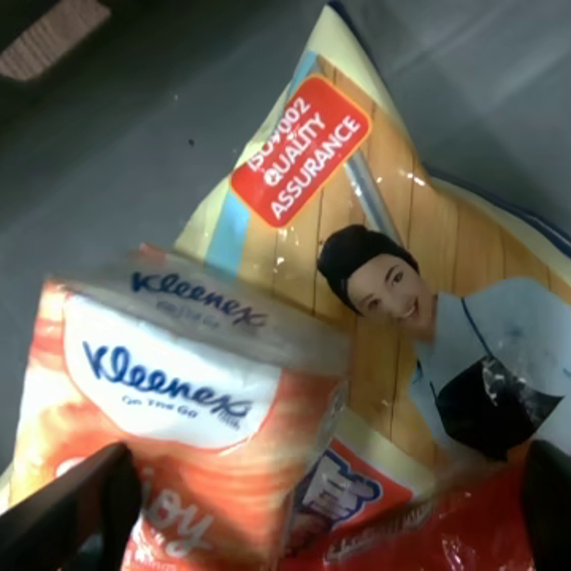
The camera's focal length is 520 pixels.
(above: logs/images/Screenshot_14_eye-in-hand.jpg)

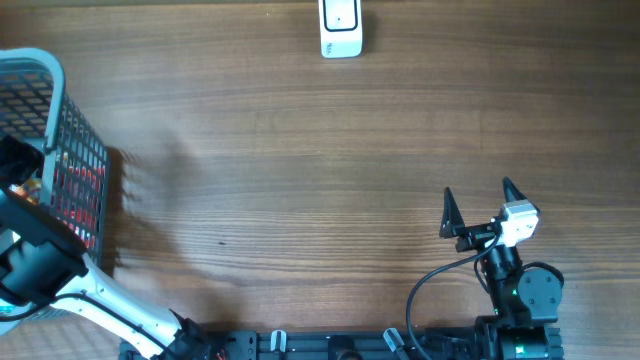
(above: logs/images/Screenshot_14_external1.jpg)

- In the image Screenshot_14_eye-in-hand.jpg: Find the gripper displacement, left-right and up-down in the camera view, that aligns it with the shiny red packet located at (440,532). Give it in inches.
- Aiming the tool tip at the shiny red packet located at (440,532) without moving forward requires 0.9 in to the right and 0.8 in down.
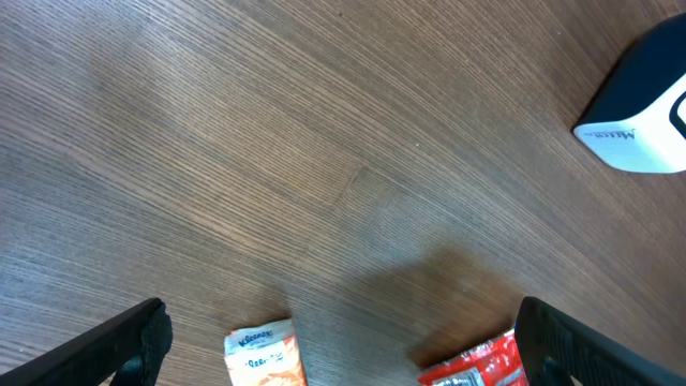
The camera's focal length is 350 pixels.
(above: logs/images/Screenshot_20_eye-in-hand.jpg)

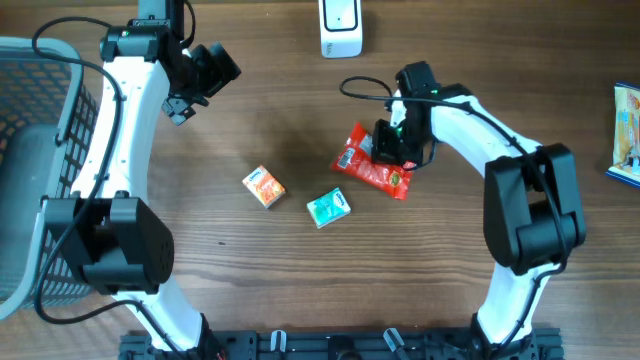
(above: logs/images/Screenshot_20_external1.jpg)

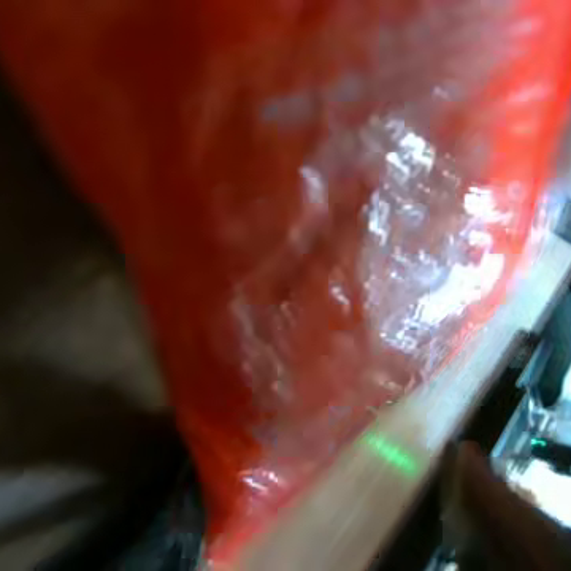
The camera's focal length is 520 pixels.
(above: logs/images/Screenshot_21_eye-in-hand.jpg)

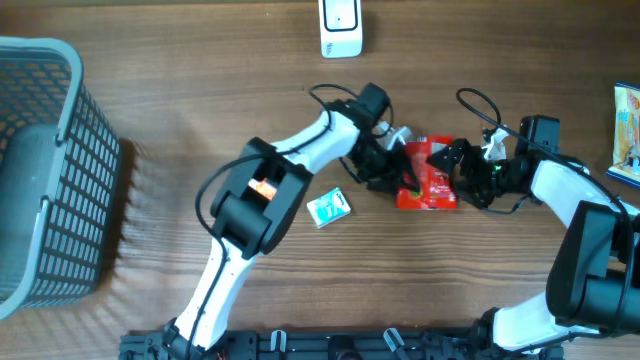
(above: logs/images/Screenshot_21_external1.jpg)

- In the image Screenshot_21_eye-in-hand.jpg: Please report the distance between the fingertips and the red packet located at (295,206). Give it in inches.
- The separation between the fingertips and the red packet located at (295,206) measures 2.1 in.
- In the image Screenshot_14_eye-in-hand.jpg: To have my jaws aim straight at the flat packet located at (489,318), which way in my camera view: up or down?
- To point right at the flat packet located at (489,318), the image-frame shift for the gripper is up.
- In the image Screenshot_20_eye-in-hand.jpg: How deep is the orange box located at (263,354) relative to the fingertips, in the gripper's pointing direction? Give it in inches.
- Depth-wise, along the approach, the orange box located at (263,354) lies in front of the fingers by 4.0 in.
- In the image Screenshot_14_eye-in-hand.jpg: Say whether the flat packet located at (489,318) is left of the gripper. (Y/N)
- N
